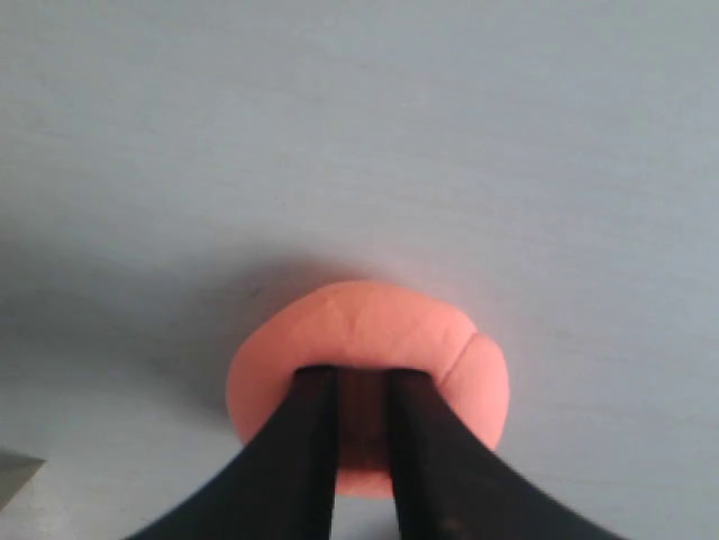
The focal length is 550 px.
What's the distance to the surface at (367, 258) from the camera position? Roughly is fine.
Approximately 0.13m.
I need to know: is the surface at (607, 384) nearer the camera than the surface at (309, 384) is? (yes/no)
No.
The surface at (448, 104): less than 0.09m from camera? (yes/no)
No.
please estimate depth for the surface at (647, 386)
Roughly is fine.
Approximately 0.13m.
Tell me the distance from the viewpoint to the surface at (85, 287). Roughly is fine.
Approximately 0.14m.
